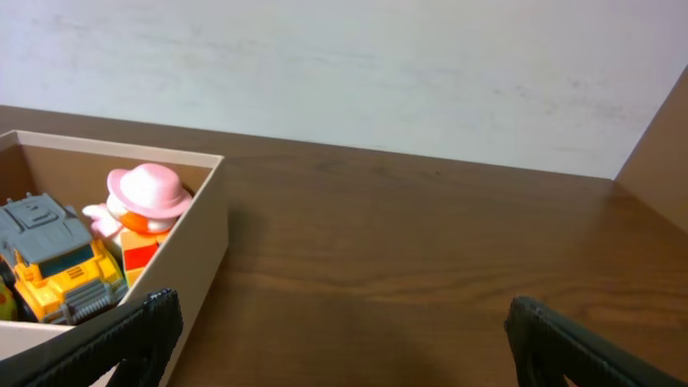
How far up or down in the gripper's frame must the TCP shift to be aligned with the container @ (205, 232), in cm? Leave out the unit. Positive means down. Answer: 7.4
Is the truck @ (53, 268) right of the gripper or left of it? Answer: left
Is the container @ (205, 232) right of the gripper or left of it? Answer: left
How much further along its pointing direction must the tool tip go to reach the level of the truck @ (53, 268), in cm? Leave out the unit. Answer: 11.8
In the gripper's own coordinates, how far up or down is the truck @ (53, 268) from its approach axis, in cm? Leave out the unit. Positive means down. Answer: 7.3
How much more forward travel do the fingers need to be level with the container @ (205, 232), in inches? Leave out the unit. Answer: 6.6
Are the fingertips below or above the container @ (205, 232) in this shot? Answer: below
